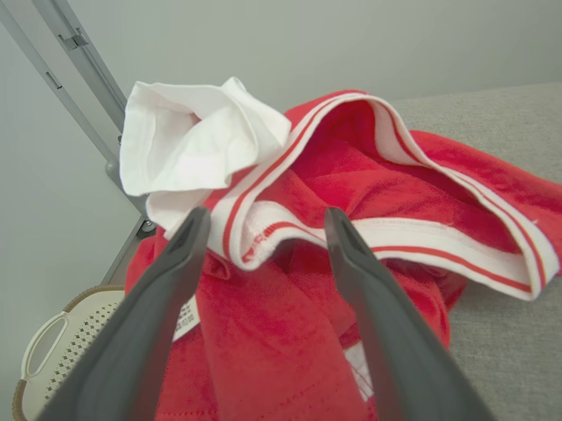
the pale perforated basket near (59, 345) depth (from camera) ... 19 inches
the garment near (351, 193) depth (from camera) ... 5 inches
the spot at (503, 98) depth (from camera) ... 12 inches
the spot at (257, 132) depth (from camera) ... 4 inches
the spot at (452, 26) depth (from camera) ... 20 inches
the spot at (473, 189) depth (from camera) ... 5 inches
